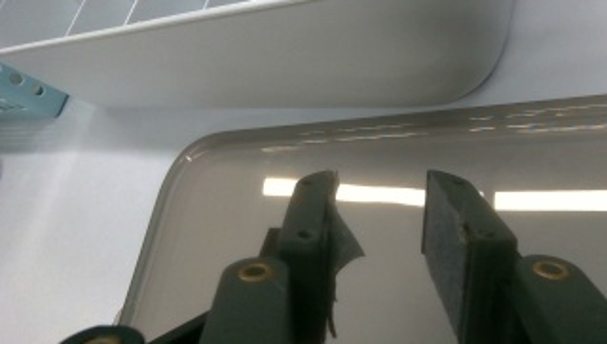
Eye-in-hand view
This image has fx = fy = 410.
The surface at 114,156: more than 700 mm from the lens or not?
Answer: Nope
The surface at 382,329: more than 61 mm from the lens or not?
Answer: Yep
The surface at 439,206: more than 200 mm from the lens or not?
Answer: Nope
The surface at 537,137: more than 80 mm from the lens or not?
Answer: Yep
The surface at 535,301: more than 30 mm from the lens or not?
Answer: Yep
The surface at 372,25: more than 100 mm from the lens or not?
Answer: Yep
